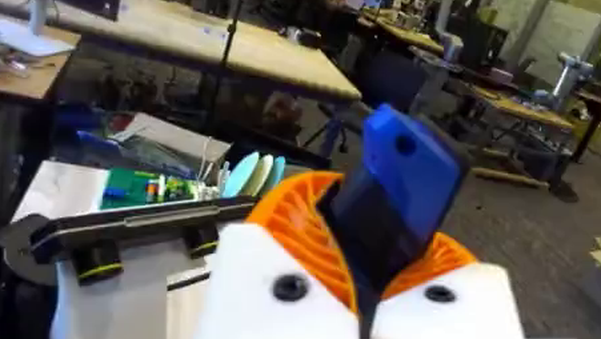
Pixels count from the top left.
Input: The spot at (305,10) and the spot at (205,150): which is further from the camera? Reply in plain English.
Output: Farther: the spot at (305,10)
Input: Range to the spot at (367,71)? Reply in plain English.
Output: It's about 3.52 m away.
Input: Tell me whether the spot at (23,32) is closer to the camera than the spot at (267,2). (yes/no)
Output: Yes.
